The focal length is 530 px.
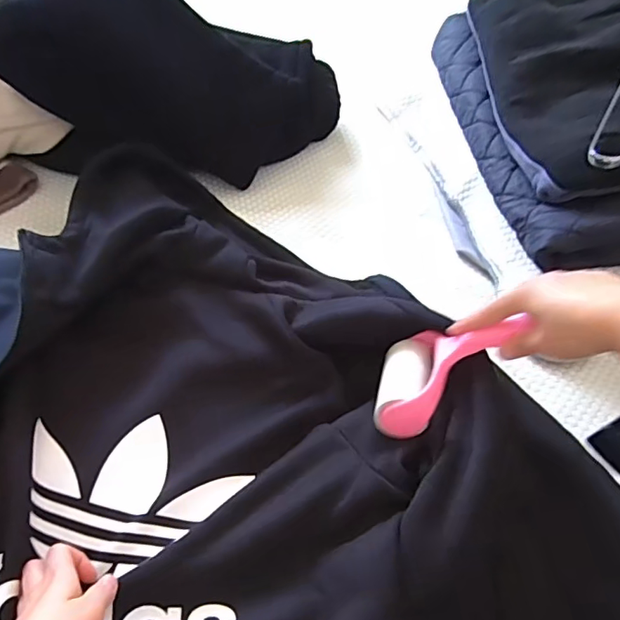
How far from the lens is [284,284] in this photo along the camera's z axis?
649mm

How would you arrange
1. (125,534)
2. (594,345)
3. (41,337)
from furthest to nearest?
(41,337)
(125,534)
(594,345)

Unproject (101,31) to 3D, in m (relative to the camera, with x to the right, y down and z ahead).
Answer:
(-0.267, -0.344, 0.706)

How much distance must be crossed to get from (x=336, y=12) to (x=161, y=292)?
1.008 meters

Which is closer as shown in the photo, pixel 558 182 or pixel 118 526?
pixel 118 526

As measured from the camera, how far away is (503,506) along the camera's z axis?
0.448 metres

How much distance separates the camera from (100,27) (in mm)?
704

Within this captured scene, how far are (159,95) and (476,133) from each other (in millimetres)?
449

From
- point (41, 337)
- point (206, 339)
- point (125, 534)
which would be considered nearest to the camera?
point (125, 534)

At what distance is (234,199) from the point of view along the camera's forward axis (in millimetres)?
837

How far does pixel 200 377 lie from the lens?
1.802ft

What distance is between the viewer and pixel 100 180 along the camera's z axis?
0.665 metres

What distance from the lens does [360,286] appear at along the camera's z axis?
71.6 centimetres

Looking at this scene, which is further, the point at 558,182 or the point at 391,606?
the point at 558,182

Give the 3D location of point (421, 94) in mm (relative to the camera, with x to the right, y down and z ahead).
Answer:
(191, -372, 1044)

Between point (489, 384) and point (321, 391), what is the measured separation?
164mm

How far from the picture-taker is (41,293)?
1.677 feet

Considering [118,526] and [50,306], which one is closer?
[118,526]

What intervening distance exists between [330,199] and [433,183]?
181mm

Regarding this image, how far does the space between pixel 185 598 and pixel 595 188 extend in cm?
62.4

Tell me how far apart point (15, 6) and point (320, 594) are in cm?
73.2

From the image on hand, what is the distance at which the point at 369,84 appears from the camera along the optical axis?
1.100 m

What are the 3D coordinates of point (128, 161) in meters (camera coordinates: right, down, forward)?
(-0.238, -0.188, 0.704)
